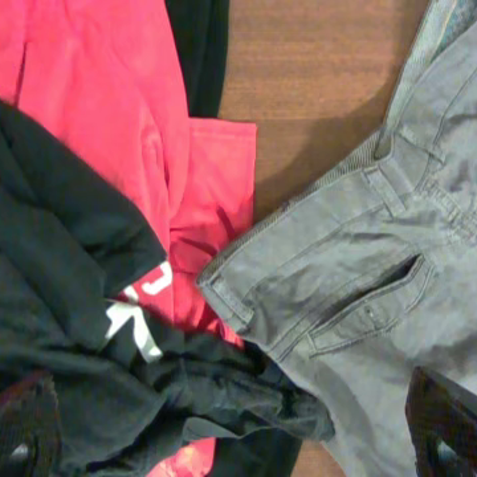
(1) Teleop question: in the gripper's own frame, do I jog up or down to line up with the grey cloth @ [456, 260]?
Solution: down
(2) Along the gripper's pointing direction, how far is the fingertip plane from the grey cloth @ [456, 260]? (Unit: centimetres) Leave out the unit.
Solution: 24.9
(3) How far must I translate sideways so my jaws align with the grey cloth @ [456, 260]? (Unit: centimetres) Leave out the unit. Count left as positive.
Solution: -18.8
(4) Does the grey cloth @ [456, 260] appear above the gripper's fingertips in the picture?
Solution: yes
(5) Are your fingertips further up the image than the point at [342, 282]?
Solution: no
